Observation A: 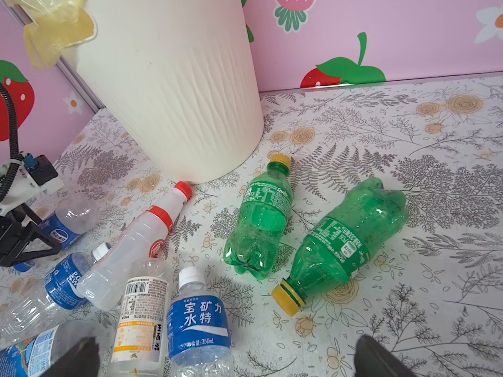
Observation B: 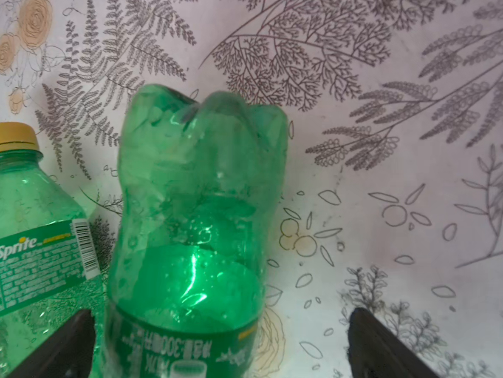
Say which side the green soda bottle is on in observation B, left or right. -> left
